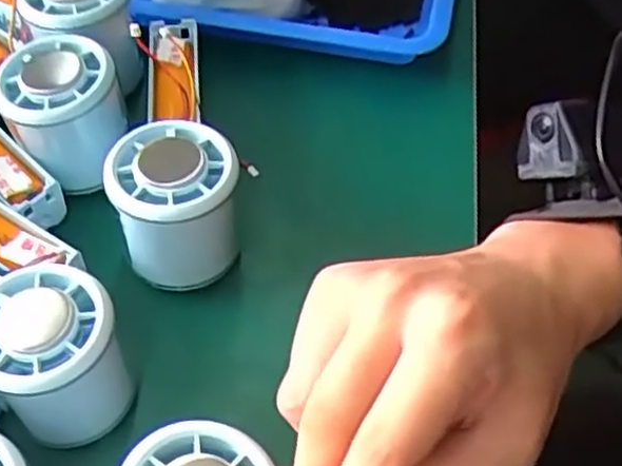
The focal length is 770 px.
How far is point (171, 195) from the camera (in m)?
0.32
